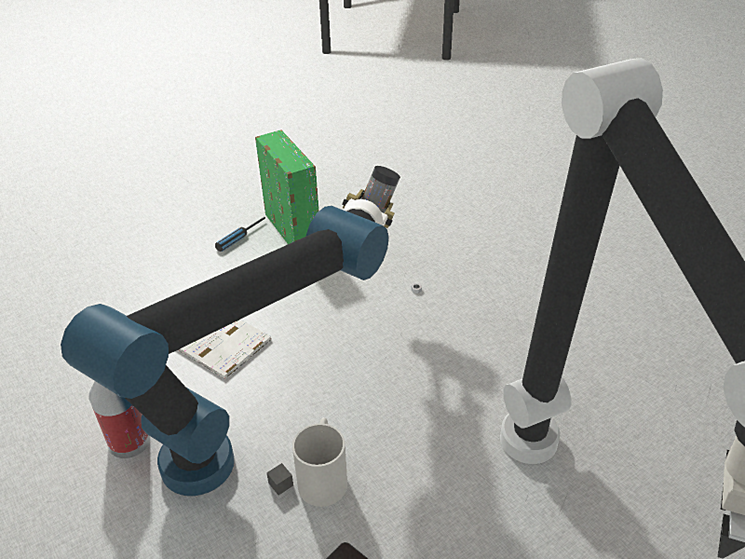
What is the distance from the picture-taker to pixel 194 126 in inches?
81.03

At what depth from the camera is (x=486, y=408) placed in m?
1.300

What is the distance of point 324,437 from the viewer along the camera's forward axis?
3.834 ft

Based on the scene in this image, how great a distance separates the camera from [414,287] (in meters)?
1.537

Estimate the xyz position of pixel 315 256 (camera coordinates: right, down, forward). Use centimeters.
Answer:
(-8.3, -3.3, 110.2)

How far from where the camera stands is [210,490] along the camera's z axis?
117.8 cm

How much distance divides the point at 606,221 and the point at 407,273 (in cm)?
48.6

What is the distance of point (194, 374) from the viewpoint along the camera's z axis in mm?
1371

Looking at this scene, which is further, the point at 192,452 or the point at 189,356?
the point at 189,356

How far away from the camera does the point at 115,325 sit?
932mm

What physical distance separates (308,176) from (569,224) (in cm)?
72.5

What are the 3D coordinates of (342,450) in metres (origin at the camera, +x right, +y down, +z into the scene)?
(-0.045, 0.251, 1.113)

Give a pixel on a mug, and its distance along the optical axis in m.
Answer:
[318,451], 1.192 m

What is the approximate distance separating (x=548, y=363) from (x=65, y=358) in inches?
25.53

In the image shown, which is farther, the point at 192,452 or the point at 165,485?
the point at 165,485

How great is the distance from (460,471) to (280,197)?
697 millimetres

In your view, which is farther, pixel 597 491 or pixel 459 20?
pixel 459 20

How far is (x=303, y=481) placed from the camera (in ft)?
3.712
